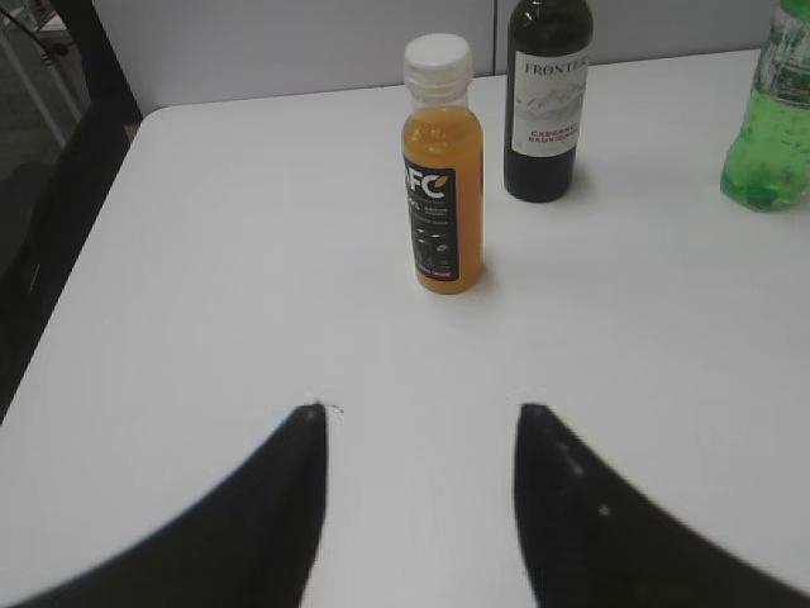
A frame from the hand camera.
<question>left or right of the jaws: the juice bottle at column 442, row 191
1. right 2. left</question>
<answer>1. right</answer>
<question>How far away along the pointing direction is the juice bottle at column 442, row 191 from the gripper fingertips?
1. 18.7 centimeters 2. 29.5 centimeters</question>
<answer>2. 29.5 centimeters</answer>
